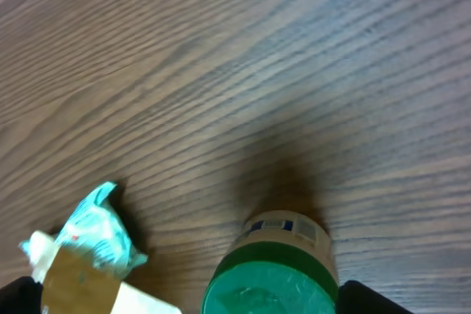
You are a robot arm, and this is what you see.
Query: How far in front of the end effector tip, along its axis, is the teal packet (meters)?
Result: 0.124 metres
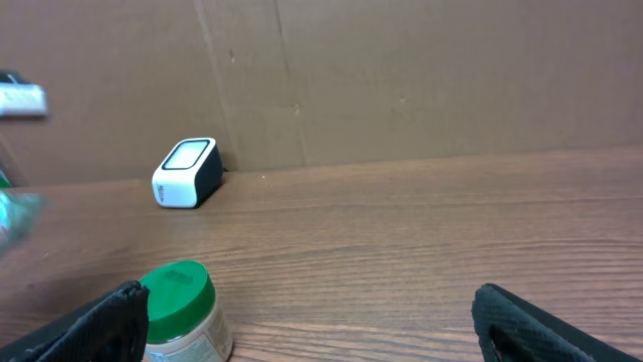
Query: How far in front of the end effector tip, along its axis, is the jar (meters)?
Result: 0.102 metres
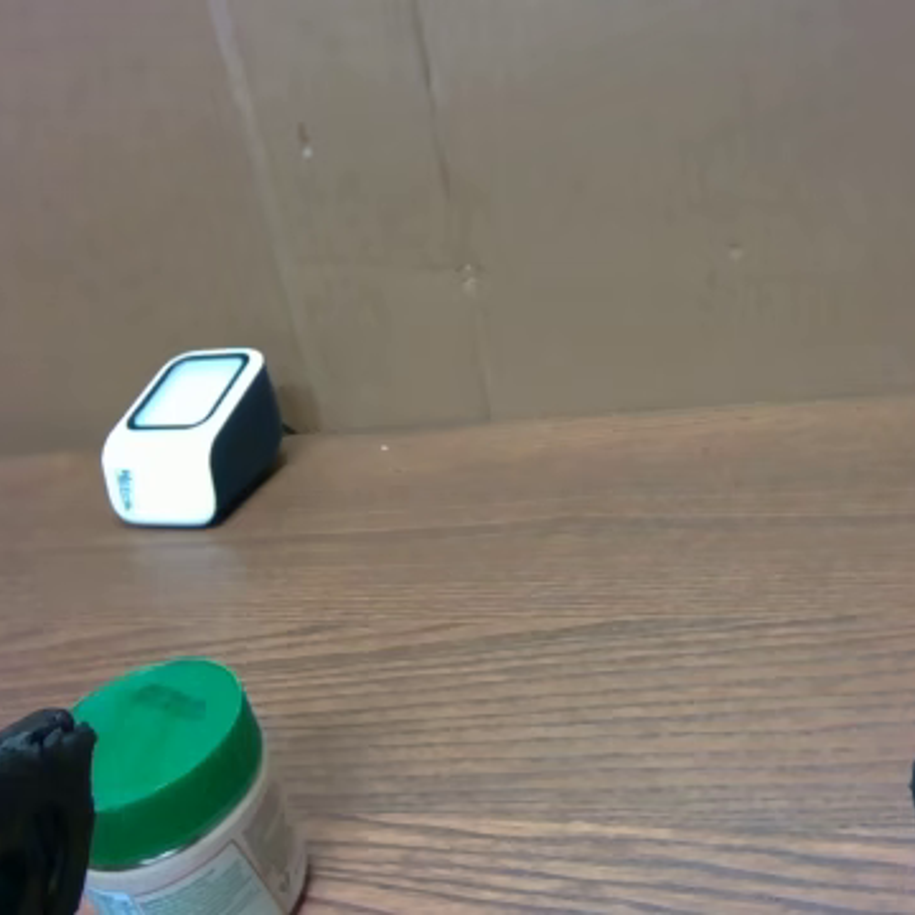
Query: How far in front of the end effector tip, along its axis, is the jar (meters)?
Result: 0.102 metres
